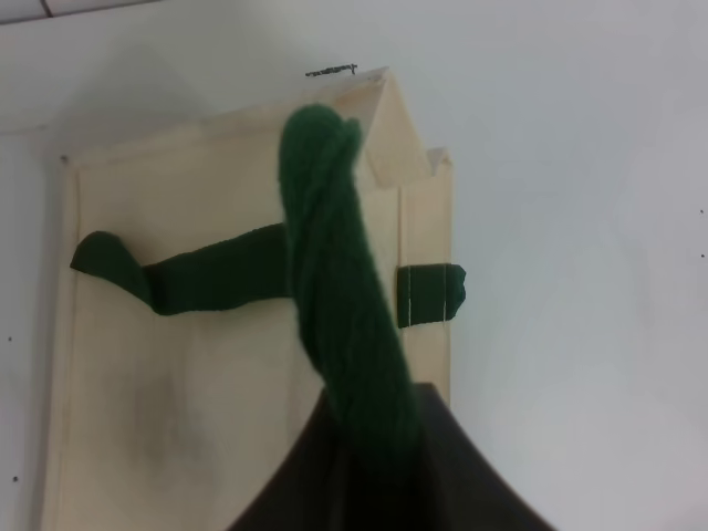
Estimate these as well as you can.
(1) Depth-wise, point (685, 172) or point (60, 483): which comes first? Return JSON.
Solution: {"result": "point (60, 483)"}
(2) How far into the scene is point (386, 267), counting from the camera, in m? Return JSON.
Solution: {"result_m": 0.391}
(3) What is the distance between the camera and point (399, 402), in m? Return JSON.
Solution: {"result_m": 0.096}
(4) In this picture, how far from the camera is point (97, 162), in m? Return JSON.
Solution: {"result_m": 0.429}
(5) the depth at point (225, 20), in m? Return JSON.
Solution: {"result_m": 0.463}
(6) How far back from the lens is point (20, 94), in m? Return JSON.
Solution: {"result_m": 0.434}
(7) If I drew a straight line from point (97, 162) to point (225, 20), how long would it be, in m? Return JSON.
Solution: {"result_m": 0.131}
